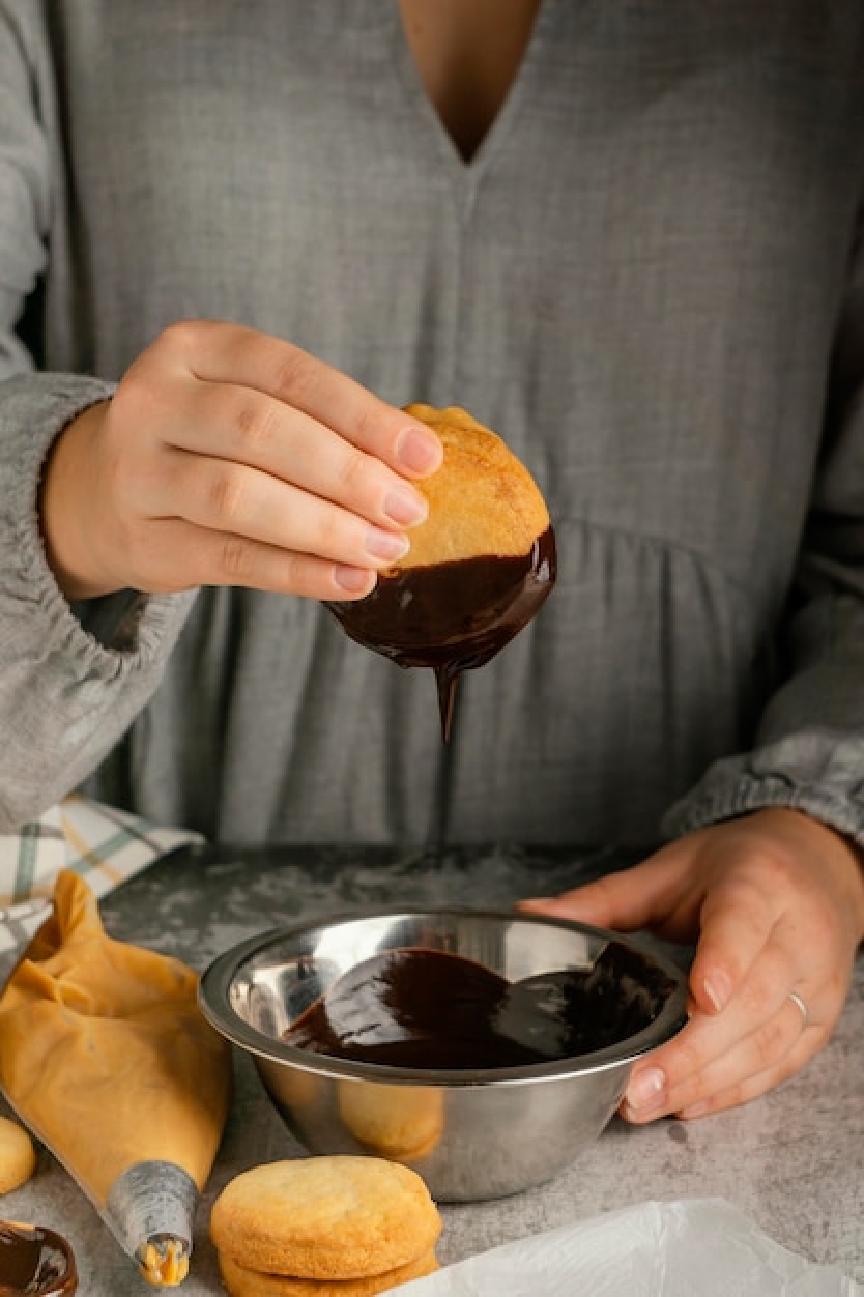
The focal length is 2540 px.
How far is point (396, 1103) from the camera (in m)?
0.83
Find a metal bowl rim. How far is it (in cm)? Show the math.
Location: (432, 1076)
Edge pixels: (199, 997), (684, 1018)
Size in pixels = sqrt((684 - 199)^2 + (1018 - 997)^2) = 485 px
Physical size ≈ 16.4 cm
Distance from the camera = focal length * physical size / size in pixels = 2540 * 16.4 / 485 = 85.9 cm
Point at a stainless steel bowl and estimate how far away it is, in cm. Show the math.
Location: (442, 1103)
Edge pixels: (206, 1016), (670, 1036)
Size in pixels = sqrt((670 - 206)^2 + (1036 - 1016)^2) = 464 px
Physical size ≈ 15.7 cm
Distance from the camera = focal length * physical size / size in pixels = 2540 * 15.7 / 464 = 85.9 cm
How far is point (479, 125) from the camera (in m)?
1.23
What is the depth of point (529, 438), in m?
1.23
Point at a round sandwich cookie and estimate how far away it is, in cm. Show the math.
Location: (326, 1217)
Edge pixels: (210, 1221), (440, 1217)
Size in pixels = sqrt((440 - 210)^2 + (1221 - 1217)^2) = 230 px
Physical size ≈ 7.3 cm
Distance from the camera = focal length * physical size / size in pixels = 2540 * 7.3 / 230 = 80.6 cm
